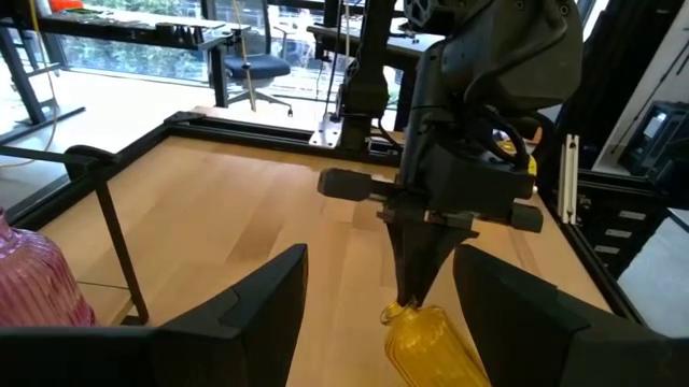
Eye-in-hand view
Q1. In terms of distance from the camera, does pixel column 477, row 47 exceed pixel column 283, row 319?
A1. yes

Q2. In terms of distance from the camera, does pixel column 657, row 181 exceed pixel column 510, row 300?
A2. yes

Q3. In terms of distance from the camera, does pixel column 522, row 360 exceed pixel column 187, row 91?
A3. no

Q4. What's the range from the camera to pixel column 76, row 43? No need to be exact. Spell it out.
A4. three hundred eleven centimetres

